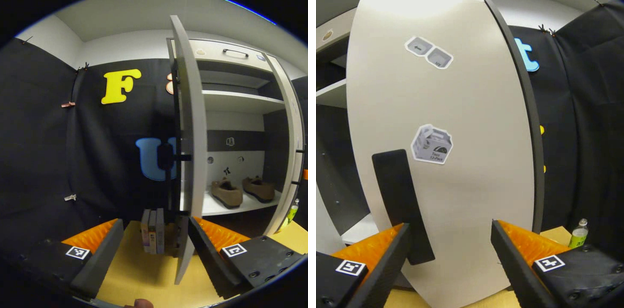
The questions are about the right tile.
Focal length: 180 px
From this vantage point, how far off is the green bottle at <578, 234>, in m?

Around 0.484 m

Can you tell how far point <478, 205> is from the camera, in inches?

Around 10.7 in

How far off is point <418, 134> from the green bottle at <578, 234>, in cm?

Around 66.6 cm

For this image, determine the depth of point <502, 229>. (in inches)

Around 4.9 in

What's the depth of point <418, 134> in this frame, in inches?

Around 9.3 in

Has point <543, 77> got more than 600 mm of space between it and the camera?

Yes

